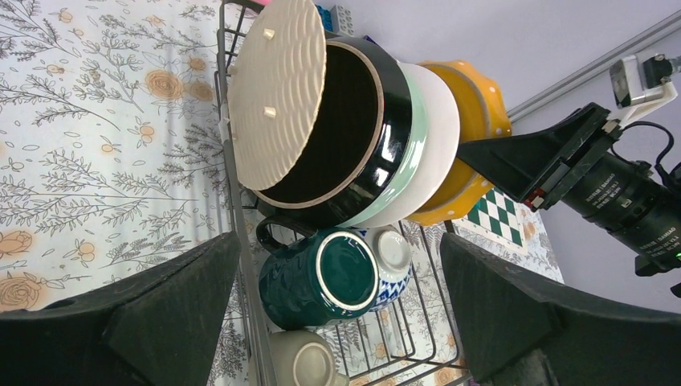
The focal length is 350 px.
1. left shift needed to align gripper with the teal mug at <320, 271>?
Yep.
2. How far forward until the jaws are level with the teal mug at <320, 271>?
5.4 centimeters.
